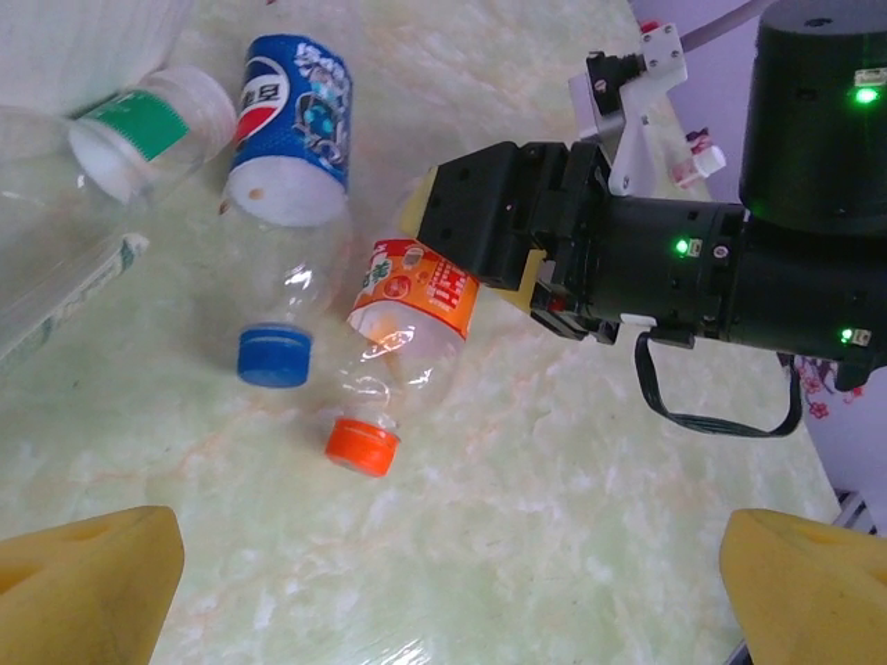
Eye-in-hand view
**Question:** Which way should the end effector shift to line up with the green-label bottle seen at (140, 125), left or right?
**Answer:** left

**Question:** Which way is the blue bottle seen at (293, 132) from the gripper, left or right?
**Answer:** left

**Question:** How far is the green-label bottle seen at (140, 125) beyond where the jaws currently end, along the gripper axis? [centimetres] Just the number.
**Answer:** 15.7

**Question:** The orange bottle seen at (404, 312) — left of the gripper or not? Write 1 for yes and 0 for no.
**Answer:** 1

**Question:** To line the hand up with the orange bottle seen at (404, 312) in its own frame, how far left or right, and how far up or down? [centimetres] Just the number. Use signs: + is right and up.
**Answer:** (-2.2, -4.1)

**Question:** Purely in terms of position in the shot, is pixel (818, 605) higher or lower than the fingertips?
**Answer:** lower

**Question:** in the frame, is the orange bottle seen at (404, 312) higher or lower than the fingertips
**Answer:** higher

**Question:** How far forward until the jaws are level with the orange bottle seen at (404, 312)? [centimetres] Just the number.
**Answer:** 15.2

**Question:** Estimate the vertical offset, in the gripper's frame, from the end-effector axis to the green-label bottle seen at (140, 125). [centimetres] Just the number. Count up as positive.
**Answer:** 4.0

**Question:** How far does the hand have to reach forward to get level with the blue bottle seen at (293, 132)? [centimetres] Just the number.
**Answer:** 19.1

